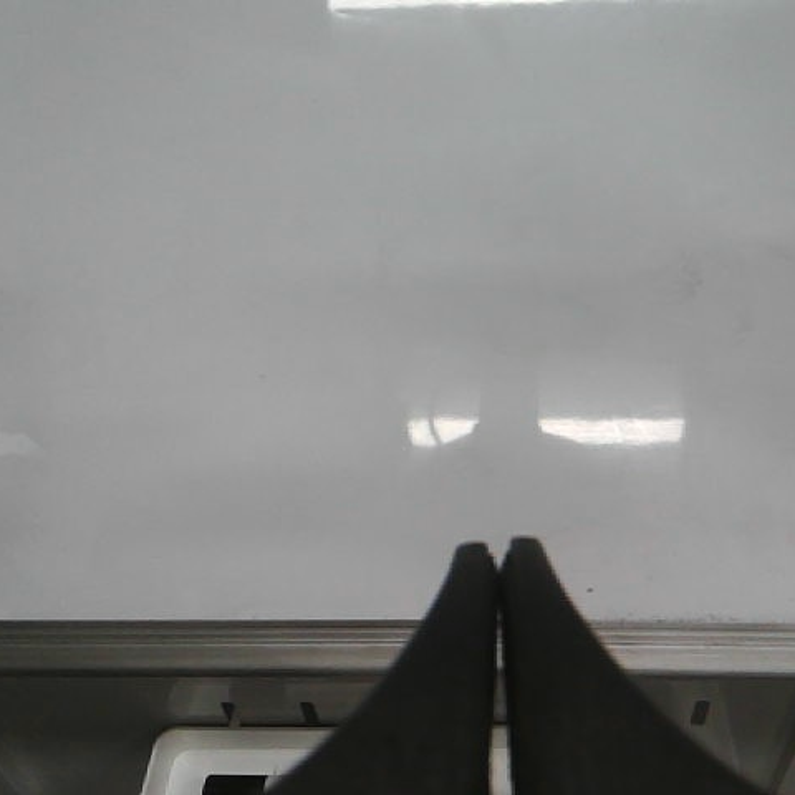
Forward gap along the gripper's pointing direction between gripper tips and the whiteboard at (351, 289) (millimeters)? 199 millimeters.
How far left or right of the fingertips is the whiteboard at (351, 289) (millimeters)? 54 millimeters to the left.
